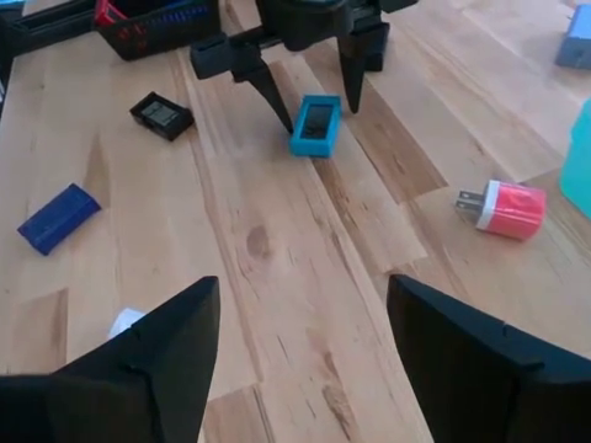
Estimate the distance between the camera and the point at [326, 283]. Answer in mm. 280
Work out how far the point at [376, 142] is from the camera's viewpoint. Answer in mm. 350
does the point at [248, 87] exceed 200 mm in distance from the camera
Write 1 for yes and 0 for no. 1
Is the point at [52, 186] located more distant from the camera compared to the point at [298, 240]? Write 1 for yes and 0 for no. 1
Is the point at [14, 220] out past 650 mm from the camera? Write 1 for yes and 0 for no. 0
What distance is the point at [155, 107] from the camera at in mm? 404
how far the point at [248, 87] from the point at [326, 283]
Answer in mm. 244
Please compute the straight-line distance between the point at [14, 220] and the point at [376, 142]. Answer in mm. 341
